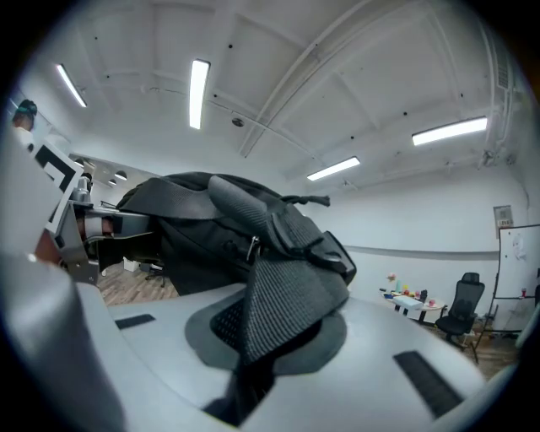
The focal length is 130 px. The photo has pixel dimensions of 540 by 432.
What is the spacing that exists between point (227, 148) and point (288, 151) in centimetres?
169.7

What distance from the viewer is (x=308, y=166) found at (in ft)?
11.218

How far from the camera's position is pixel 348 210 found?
3.426 metres

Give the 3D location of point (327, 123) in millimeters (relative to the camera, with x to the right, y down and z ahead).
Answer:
(1052, -1774, 1979)

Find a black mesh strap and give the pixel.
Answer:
(283, 292)

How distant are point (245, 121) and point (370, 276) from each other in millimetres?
4600

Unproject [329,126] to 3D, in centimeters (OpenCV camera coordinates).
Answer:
(110.2, -175.5, 202.3)

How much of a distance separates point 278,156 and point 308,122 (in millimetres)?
1362

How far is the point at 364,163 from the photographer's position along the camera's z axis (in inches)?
98.35

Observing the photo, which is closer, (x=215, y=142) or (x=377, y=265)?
(x=377, y=265)

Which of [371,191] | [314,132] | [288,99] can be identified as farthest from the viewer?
[371,191]

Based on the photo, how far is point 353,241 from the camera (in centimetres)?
309.4

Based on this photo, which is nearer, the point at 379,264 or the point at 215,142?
the point at 379,264

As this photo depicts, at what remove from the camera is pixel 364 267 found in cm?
266.3

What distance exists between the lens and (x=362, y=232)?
2933mm

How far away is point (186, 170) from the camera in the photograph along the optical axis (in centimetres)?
266.4

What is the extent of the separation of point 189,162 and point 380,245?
509.2 cm

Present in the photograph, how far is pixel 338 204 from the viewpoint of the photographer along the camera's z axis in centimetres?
374.3
